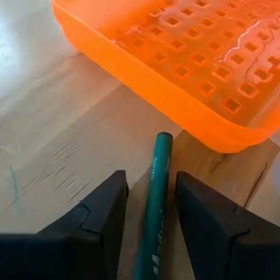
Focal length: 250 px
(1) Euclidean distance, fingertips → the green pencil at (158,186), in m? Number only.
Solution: 0.010
